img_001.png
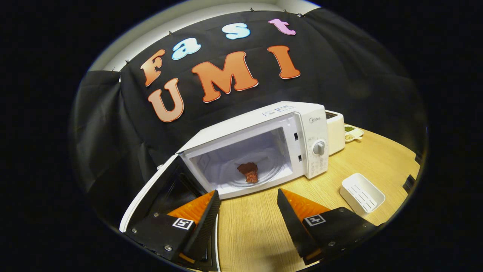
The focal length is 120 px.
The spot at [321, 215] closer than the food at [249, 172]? Yes
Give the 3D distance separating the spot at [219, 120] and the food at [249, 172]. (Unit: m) 0.456
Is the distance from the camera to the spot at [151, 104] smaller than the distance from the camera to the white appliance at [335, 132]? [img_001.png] No
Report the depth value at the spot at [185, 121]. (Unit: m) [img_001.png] 0.727
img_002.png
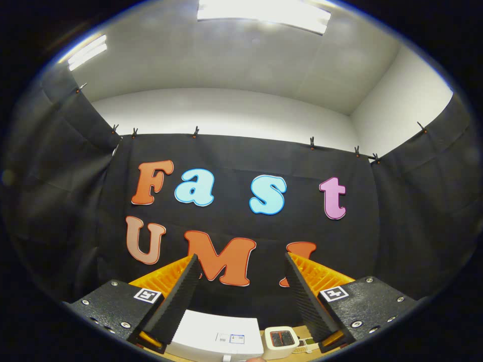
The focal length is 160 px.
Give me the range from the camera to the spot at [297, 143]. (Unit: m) 0.995
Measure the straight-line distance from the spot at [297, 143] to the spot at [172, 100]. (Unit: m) 1.834
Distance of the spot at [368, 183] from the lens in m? 0.861
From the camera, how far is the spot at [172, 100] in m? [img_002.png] 1.848
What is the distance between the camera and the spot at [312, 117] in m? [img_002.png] 2.010
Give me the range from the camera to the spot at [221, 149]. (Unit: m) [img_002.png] 0.964
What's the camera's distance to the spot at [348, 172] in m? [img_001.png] 0.274
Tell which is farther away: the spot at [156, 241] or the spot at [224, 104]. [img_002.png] spot at [224, 104]
